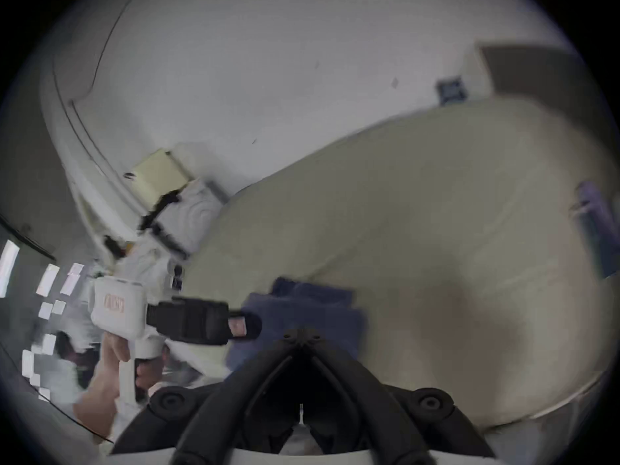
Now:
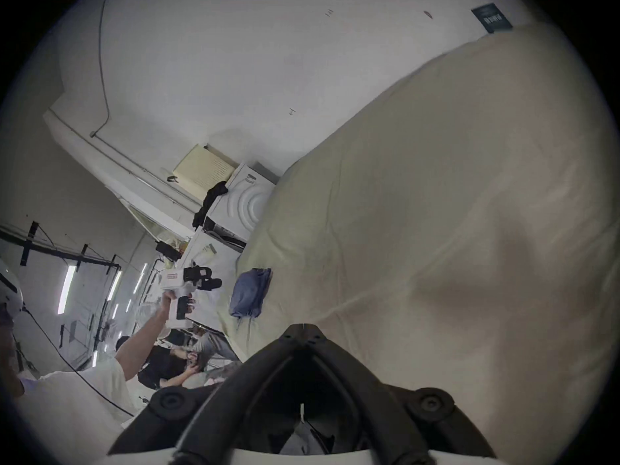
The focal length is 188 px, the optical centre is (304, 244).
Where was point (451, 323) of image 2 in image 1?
[362, 285]
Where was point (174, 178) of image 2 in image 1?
[131, 175]
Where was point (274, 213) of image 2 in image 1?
[222, 228]
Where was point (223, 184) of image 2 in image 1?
[176, 193]
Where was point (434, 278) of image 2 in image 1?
[350, 261]
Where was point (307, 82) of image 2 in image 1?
[277, 116]
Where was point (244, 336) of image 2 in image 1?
hidden
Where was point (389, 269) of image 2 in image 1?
[320, 259]
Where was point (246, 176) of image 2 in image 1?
[199, 190]
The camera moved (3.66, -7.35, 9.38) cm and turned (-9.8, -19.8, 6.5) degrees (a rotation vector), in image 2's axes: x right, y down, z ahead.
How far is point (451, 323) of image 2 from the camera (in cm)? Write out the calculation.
In image 1: (362, 285)
Lens distortion: too large to triangulate
Depth by eye ≈ 13.5 cm
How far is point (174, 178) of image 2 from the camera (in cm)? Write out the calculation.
In image 1: (131, 175)
Lens distortion: too large to triangulate
Depth by eye ≈ 134.6 cm
